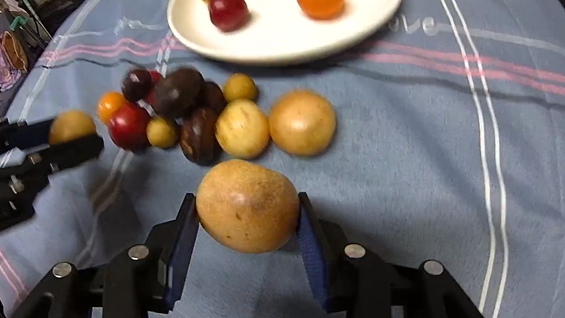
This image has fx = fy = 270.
**Would the gripper, opening to 2cm, be wide enough for the tan round fruit located at x=247, y=204? Yes or no?**
no

**depth check: moving the tan round fruit located at x=247, y=204 to the white plate located at x=279, y=35, does it go closer to the camera or farther from it?**
farther

**Hey, how would you shift the tan round fruit located at x=247, y=204 so it ends up where the dark red fruit located at x=228, y=9 is? Use the camera's left/right, up/down and forward/back. Answer in cm. Round it. Use signs: + is left and up and forward.**
(+2, +14, +14)

**Up or down in the image: which way must the white plate located at x=279, y=35 move to reach the tan round fruit located at x=247, y=204?**
down

